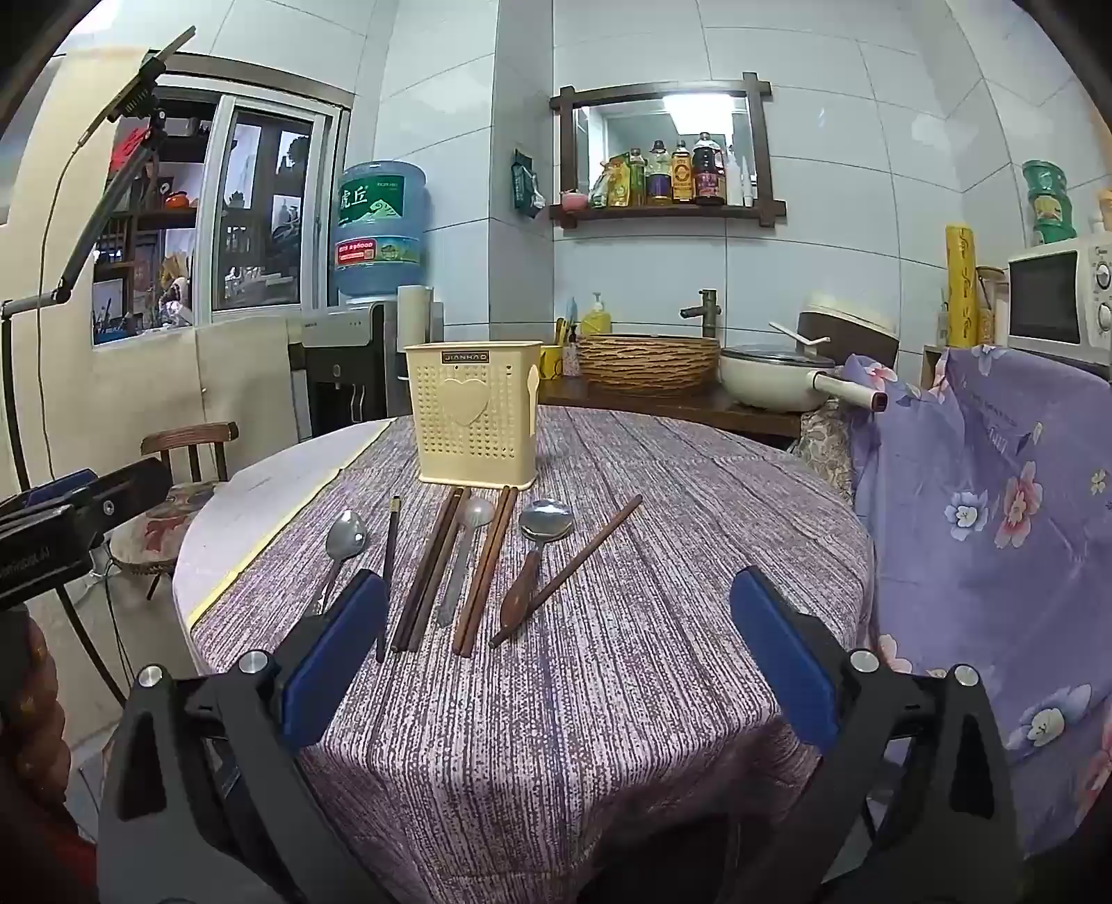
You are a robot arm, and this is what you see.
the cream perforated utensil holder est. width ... 136 millimetres
